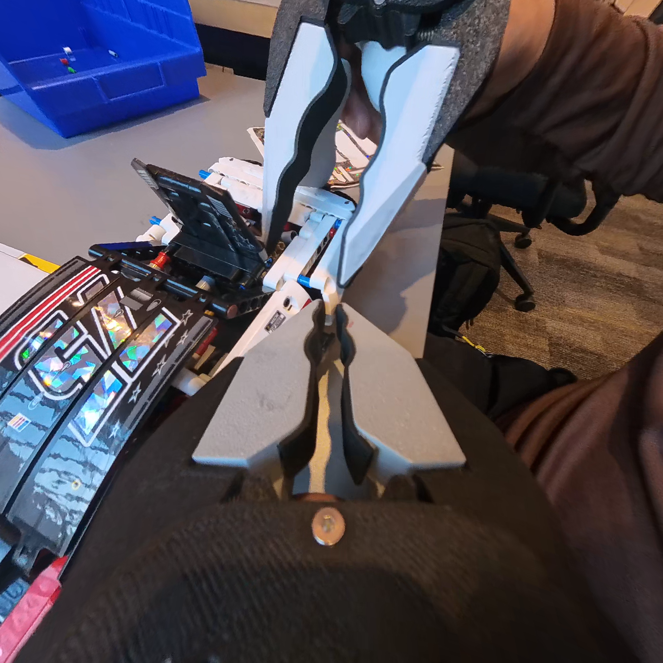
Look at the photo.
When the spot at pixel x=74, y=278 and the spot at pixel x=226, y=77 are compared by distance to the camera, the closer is the spot at pixel x=74, y=278.
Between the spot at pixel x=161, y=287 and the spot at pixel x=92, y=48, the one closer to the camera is the spot at pixel x=161, y=287.
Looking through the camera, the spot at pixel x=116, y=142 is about 32.0 centimetres away.
